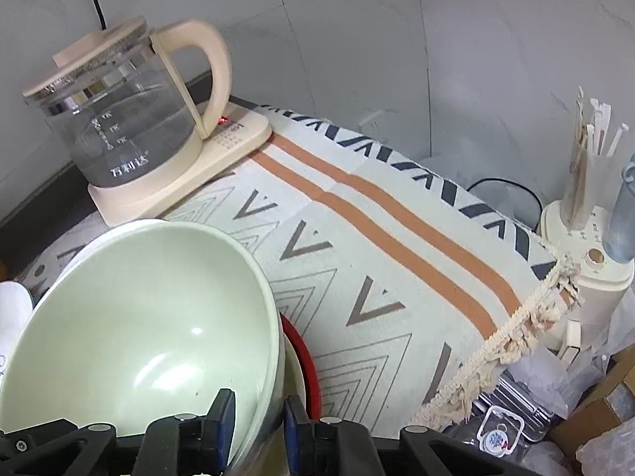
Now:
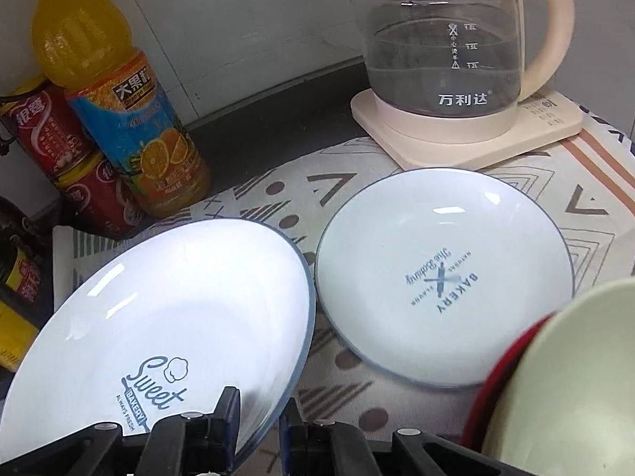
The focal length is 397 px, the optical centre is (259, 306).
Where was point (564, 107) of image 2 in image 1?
[249, 125]
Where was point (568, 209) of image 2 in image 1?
[237, 216]
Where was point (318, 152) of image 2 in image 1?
[66, 234]
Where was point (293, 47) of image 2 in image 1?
[44, 153]
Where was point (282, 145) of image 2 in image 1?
[47, 234]
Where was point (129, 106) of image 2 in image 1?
out of view
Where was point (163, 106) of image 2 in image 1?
out of view
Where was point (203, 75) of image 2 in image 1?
out of view
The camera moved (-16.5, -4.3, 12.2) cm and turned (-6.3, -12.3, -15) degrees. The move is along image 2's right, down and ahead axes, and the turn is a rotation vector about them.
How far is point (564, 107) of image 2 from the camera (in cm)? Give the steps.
In image 1: (249, 125)
Lens distortion: too large to triangulate
Estimated depth ≈ 27.0 cm
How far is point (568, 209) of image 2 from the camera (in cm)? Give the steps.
In image 1: (237, 216)
Lens distortion: too large to triangulate
Estimated depth ≈ 24.2 cm
